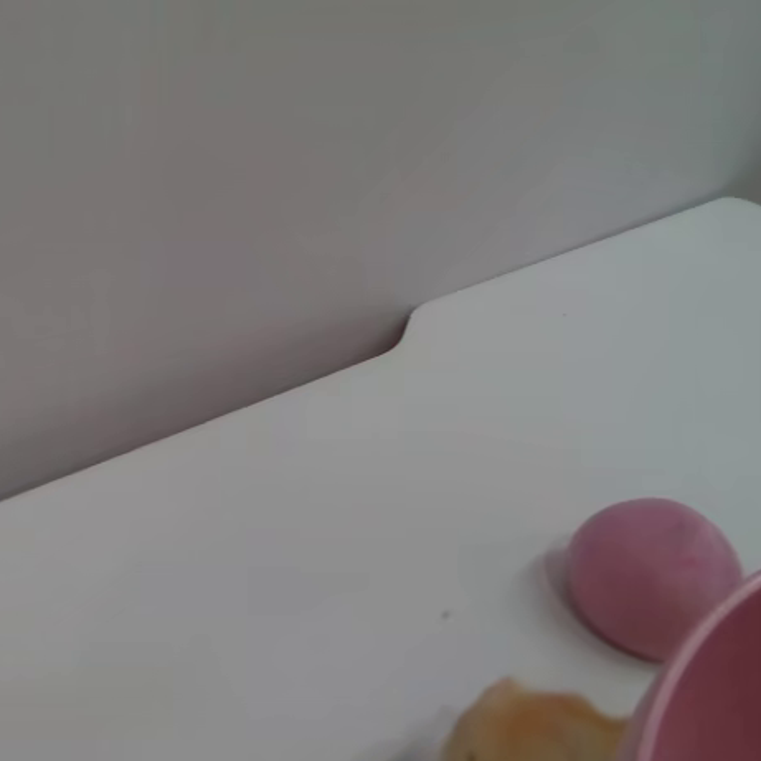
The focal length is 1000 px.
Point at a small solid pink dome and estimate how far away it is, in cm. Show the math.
Pixel: (651, 565)
Edge pixels: (591, 625), (698, 515)
Apparent size = √((698 − 591)² + (625 − 515)²) = 153 px
Real size ≈ 5.9 cm
Distance = focal length × real size ÷ apparent size = 1000 × 5.9 ÷ 153 = 38.6 cm
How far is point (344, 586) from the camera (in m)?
0.387
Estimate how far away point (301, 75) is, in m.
0.397
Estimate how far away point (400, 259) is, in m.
0.525
